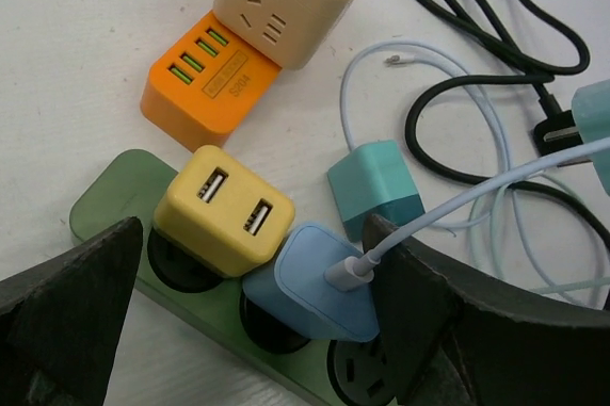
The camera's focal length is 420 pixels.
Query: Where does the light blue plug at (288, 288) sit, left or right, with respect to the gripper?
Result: right
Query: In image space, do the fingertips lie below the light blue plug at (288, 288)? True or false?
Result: false
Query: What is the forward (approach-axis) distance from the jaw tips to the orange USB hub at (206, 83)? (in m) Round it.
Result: 0.08 m
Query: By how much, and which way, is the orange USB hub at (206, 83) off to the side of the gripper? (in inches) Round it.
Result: left 1 in
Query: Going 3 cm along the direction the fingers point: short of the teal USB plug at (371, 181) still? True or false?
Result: true
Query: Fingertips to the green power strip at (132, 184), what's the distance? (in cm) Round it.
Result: 6 cm
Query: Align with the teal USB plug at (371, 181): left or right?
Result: right
